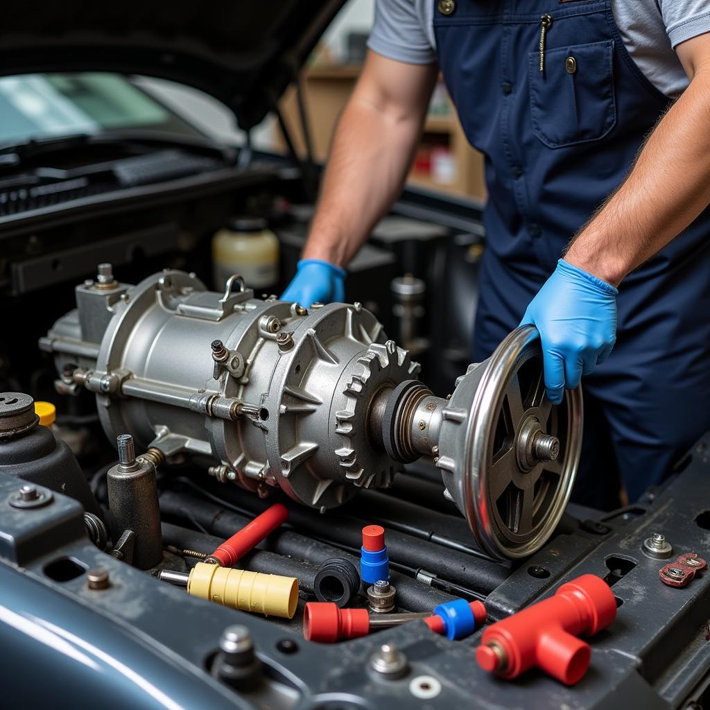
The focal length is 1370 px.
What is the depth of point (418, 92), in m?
2.054
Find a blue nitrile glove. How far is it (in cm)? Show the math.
Position in the image: (573, 326)
Opposite edges: (559, 403), (579, 267)
Span in pixels = √((579 − 559)² + (403 − 267)²) = 137 px
True span ≈ 15.4 cm
Distance = focal length × true span / span in pixels = 1370 × 15.4 / 137 = 154.0 cm
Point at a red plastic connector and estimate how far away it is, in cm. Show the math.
Position in the image: (550, 632)
Opposite edges: (482, 668), (613, 597)
Span in pixels = √((613 − 482)² + (668 − 597)²) = 149 px
True span ≈ 13.9 cm
Distance = focal length × true span / span in pixels = 1370 × 13.9 / 149 = 127.8 cm
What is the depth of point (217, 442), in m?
1.568
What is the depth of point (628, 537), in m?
1.545
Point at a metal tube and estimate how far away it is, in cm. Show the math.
Position in the image: (135, 504)
Opposite edges: (122, 435), (148, 568)
Span in pixels = √((148 − 122)² + (568 − 435)²) = 136 px
True span ≈ 15.1 cm
Distance = focal length × true span / span in pixels = 1370 × 15.1 / 136 = 152.1 cm
